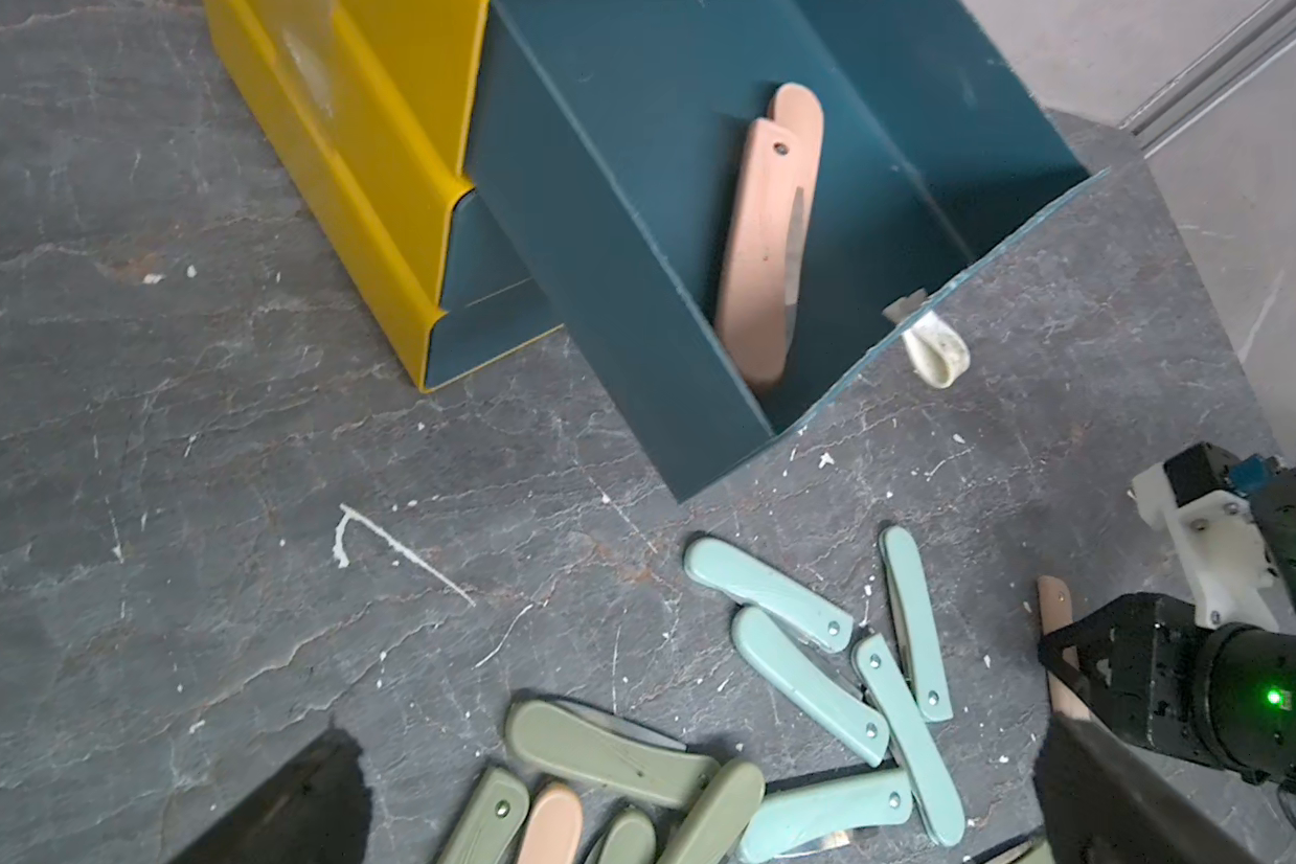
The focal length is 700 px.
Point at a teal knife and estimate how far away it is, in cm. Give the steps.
Location: (762, 643)
Endpoints: (734, 618), (885, 753)
Size in pixels = √((885 - 734)² + (753 - 618)²) = 203 px
Physical size ≈ 9.8 cm
Depth = focal length × physical size / size in pixels = 700 × 9.8 / 203 = 33.8 cm
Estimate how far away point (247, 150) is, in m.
0.348
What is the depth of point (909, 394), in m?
0.468
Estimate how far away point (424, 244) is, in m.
0.246
